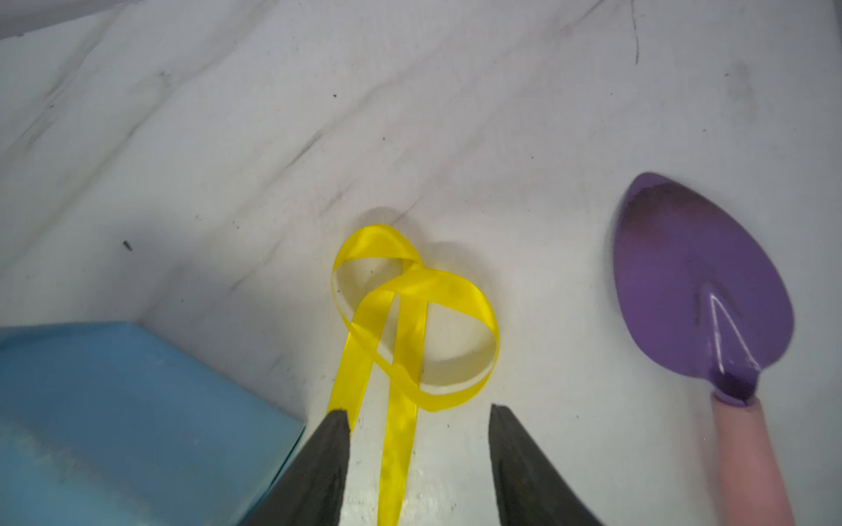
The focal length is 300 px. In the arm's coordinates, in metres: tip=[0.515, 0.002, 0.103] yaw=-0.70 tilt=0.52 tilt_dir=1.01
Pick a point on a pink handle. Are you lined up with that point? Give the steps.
Pink handle: at (755, 497)
Going straight down, the gripper lands at: (428, 355)
Offset right in the picture ~ 0.159 m
Offset up in the picture ~ -0.053 m
Picture right, in the arm's axes = (cos(yaw), sin(yaw)) = (cos(-0.70), sin(-0.70)) = (0.765, -0.644)
Picture up, in the arm's axes = (-sin(yaw), cos(yaw)) = (0.644, 0.765)
Move = offset right * picture right + offset up * picture up = 0.159 * (0.765, -0.644) + (-0.053) * (0.644, 0.765) = (0.088, -0.143) m
Goal = tip + move = (0.515, 0.002) + (0.088, -0.143) = (0.603, -0.141) m
Length of the move = sqrt(0.088**2 + (-0.143)**2) = 0.168 m
Lined up (within 0.02 m)? 0.168 >= 0.02, so no
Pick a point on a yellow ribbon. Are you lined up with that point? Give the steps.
Yellow ribbon: at (422, 286)
Going straight down, the gripper lands at: (428, 355)
Offset right in the picture ~ -0.003 m
Offset up in the picture ~ 0.039 m
Picture right, in the arm's axes = (cos(yaw), sin(yaw)) = (cos(-0.70), sin(-0.70)) = (0.765, -0.644)
Picture up, in the arm's axes = (-sin(yaw), cos(yaw)) = (0.644, 0.765)
Move = offset right * picture right + offset up * picture up = -0.003 * (0.765, -0.644) + 0.039 * (0.644, 0.765) = (0.023, 0.032) m
Goal = tip + move = (0.515, 0.002) + (0.023, 0.032) = (0.538, 0.034) m
Length of the move = sqrt(0.023**2 + 0.032**2) = 0.039 m
Lined up (within 0.02 m)? 0.039 >= 0.02, so no
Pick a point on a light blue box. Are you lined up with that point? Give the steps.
Light blue box: at (136, 441)
Going straight down, the gripper lands at: (428, 355)
Offset right in the picture ~ -0.118 m
Offset up in the picture ~ -0.020 m
Picture right, in the arm's axes = (cos(yaw), sin(yaw)) = (cos(-0.70), sin(-0.70)) = (0.765, -0.644)
Picture up, in the arm's axes = (-sin(yaw), cos(yaw)) = (0.644, 0.765)
Move = offset right * picture right + offset up * picture up = -0.118 * (0.765, -0.644) + (-0.020) * (0.644, 0.765) = (-0.103, 0.061) m
Goal = tip + move = (0.515, 0.002) + (-0.103, 0.061) = (0.412, 0.063) m
Length of the move = sqrt((-0.103)**2 + 0.061**2) = 0.120 m
Lined up (within 0.02 m)? 0.120 >= 0.02, so no
